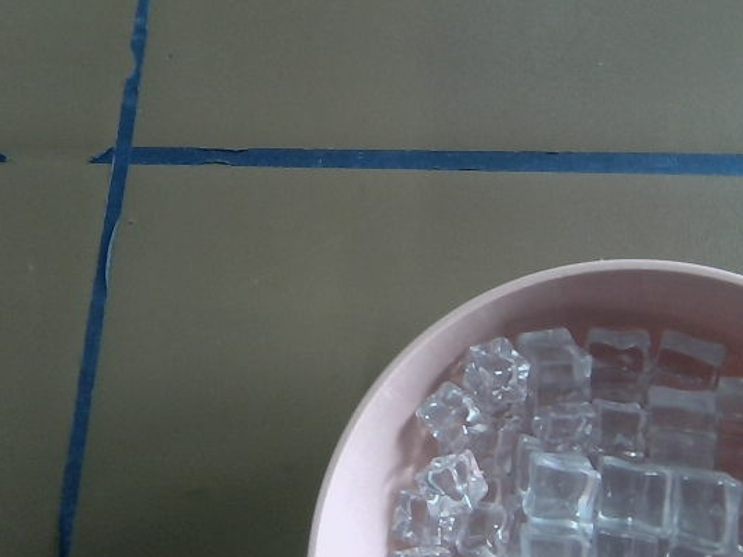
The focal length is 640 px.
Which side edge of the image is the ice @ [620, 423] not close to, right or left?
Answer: left
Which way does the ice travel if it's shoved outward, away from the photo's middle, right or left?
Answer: right
